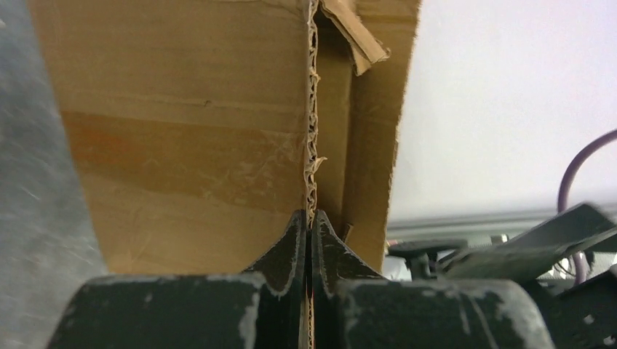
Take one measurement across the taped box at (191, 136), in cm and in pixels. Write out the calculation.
Physical size: about 19.7 cm
Edges: (68, 136), (396, 136)
Size in the image = 396 - 68 = 328 px
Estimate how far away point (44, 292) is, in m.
0.27
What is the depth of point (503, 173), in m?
0.57
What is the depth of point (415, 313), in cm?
3.1
